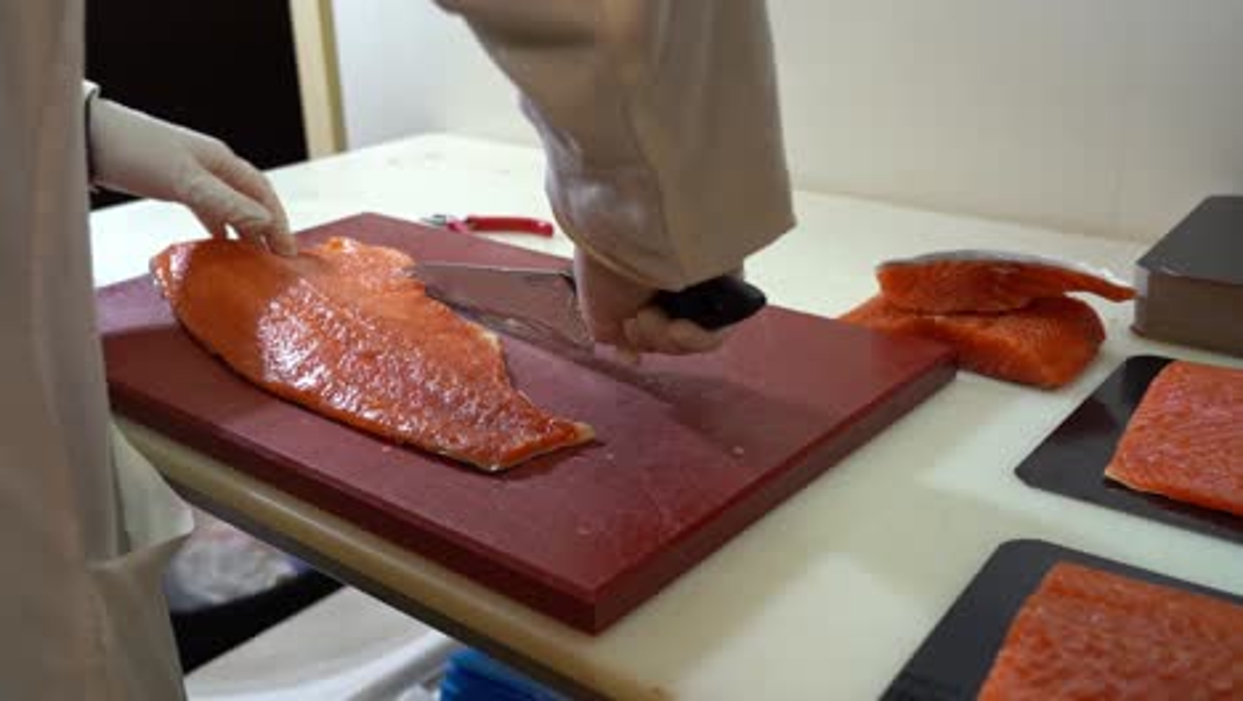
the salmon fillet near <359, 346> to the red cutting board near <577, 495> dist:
0.27 m
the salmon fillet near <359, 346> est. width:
0.14 m
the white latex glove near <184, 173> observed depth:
1.55 m
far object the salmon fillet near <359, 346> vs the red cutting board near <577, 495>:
the salmon fillet
